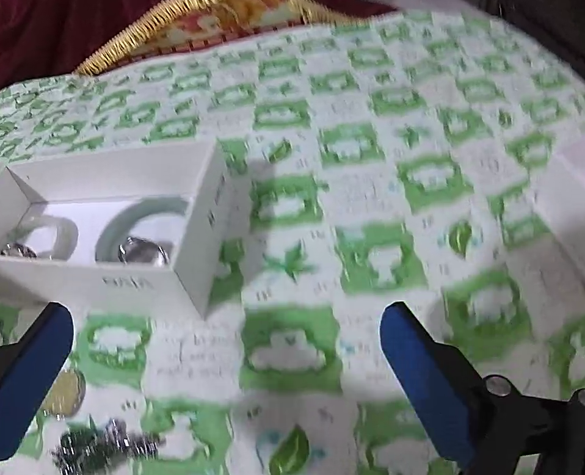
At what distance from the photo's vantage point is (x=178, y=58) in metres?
0.414

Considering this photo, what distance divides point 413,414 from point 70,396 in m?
0.159

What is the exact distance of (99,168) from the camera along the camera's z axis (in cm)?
22.7

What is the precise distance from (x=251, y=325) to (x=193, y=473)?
0.075 m

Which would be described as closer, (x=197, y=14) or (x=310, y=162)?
(x=310, y=162)

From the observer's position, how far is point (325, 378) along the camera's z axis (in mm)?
154

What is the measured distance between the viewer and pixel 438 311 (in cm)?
16.6

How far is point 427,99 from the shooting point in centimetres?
28.2

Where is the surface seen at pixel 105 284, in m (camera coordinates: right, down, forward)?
(-0.087, 0.024, 0.161)

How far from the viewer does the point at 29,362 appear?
0.229 feet

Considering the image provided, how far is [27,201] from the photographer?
0.836 feet

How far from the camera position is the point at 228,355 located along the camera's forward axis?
0.165 metres

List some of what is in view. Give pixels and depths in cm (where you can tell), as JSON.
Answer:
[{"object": "white box", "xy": [83, 279], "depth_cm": 16.1}, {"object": "silver ring", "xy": [141, 252]}, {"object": "pale round pendant", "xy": [68, 392], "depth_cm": 15.3}]

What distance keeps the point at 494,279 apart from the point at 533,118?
172 millimetres

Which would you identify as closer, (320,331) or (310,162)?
(320,331)

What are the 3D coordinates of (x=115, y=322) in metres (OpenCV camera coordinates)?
(-0.093, 0.047, 0.181)

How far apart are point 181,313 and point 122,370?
0.042 m

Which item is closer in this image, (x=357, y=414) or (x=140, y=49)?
(x=357, y=414)
